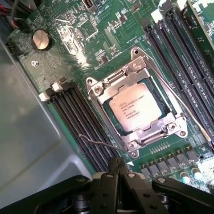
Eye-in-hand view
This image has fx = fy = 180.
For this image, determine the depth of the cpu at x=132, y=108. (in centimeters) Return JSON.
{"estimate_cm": 17.9}
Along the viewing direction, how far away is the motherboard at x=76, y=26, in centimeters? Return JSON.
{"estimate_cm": 18.2}
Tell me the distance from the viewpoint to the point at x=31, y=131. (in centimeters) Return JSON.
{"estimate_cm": 17.5}
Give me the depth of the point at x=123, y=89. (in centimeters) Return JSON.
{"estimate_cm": 17.8}
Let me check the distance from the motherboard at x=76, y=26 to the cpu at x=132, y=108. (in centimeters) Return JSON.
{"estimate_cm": 10.2}
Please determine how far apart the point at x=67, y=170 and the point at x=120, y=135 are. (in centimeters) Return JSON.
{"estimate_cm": 7.2}
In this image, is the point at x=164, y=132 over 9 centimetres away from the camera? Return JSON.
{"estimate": true}
